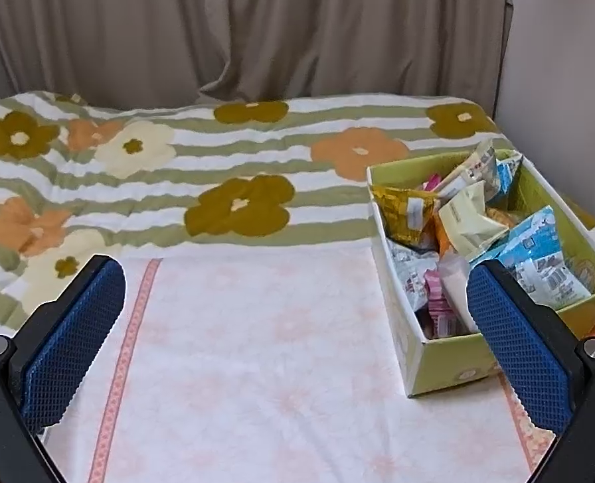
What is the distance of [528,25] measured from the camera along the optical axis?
114.4 centimetres

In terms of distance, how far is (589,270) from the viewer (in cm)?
41.7

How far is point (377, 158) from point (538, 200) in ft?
2.245

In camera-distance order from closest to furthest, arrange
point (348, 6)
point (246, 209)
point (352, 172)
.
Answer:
point (246, 209)
point (352, 172)
point (348, 6)

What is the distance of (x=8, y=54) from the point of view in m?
1.317

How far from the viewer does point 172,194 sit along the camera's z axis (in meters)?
1.076

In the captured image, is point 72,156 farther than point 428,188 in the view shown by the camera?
Yes

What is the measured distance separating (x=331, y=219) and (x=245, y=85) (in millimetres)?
837

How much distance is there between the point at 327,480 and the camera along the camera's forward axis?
1.240 feet

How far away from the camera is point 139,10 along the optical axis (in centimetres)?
133.7

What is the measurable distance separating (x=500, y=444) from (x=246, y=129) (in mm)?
1195

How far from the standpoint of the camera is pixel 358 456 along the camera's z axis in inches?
15.67

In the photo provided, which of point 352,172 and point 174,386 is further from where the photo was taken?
point 352,172

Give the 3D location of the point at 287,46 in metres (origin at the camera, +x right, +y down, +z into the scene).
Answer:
(-0.040, -0.748, 1.446)

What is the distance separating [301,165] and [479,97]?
0.905 metres

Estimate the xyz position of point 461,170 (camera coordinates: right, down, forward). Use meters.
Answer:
(0.233, -0.093, 0.541)

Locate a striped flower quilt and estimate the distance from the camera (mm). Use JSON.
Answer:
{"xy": [165, 190], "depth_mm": 1089}

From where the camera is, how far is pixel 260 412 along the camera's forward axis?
17.53 inches
